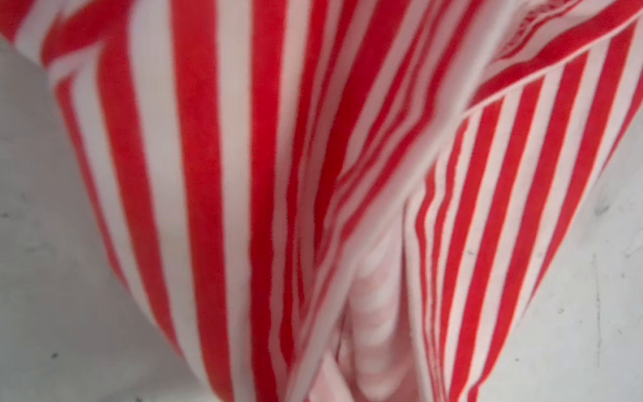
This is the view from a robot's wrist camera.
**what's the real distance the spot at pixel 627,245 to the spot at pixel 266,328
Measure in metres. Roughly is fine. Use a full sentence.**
Measured in 3D, the distance from the spot at pixel 627,245 to the spot at pixel 266,328 is 0.13m.

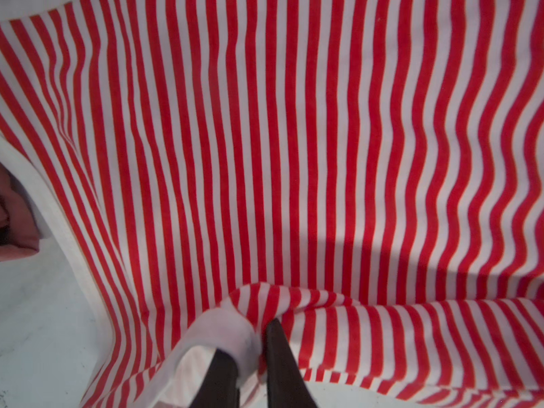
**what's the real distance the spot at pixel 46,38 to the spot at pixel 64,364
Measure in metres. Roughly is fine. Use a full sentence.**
Measured in 3D, the distance from the spot at pixel 46,38 to the spot at pixel 64,364 is 0.22m.

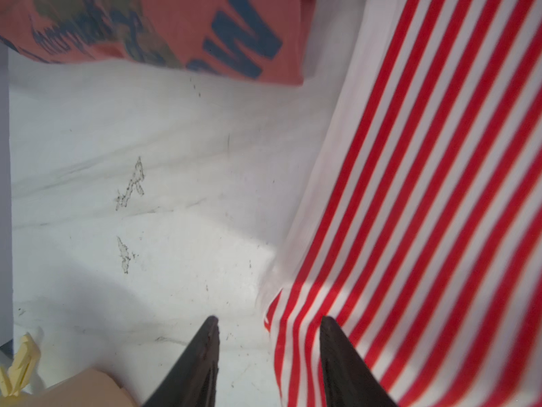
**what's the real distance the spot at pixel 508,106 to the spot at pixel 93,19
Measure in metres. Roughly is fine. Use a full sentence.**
Measured in 3D, the distance from the spot at pixel 508,106 to the spot at pixel 93,19 is 0.19m.

